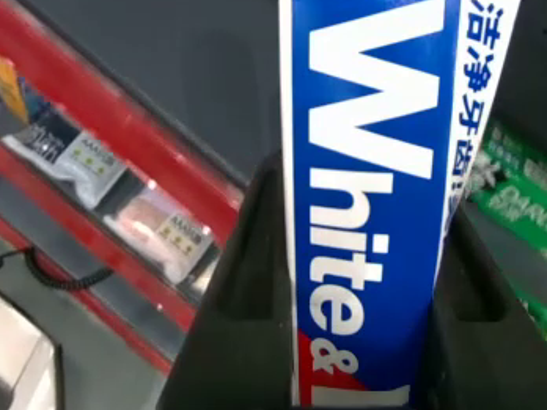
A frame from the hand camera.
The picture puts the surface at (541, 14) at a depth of 432 millimetres.
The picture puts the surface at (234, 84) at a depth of 349 millimetres.
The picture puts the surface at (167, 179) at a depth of 343 millimetres.
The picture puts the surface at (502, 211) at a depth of 357 millimetres.
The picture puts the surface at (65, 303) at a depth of 1102 millimetres.
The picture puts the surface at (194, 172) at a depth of 327 millimetres.
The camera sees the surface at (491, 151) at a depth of 330 millimetres.
